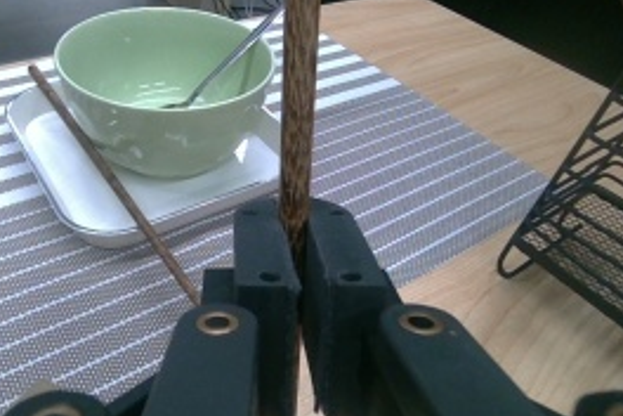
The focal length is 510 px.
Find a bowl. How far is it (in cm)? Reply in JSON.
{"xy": [138, 55], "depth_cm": 32.7}
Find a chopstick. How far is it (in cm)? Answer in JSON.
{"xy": [90, 150], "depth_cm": 28.6}
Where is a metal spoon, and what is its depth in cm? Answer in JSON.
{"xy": [256, 36], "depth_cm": 30.8}
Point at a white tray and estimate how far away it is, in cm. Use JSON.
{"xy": [178, 202], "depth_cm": 29.2}
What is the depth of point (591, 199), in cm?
32.5
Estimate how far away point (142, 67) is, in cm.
33.0
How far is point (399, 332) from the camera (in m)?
0.07
